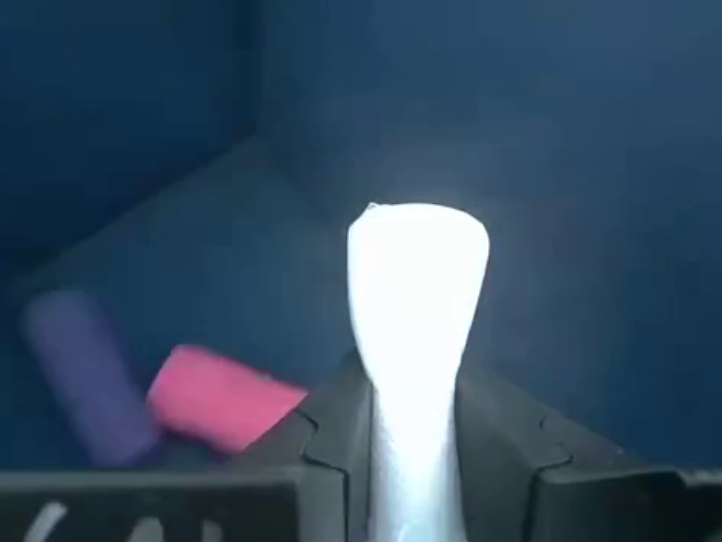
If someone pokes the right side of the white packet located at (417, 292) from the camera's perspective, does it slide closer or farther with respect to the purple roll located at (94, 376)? closer
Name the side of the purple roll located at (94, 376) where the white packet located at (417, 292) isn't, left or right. left
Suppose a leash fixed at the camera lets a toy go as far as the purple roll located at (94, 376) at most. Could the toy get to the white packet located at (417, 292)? yes
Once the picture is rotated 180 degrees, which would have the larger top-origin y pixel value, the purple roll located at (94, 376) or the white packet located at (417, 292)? the white packet
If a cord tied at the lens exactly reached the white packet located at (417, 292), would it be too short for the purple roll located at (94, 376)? yes
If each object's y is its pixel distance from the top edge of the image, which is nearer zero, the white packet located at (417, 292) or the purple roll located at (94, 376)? the white packet
